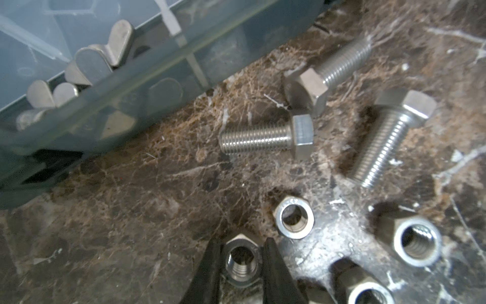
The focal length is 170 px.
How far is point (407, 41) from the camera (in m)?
0.109
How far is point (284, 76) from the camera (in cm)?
11.2
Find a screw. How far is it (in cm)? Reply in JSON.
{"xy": [405, 108], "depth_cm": 8.3}
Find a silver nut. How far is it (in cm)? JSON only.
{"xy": [402, 222], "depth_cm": 8.9}
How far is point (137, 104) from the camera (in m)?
0.082
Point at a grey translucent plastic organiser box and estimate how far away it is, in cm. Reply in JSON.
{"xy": [231, 31], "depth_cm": 7.1}
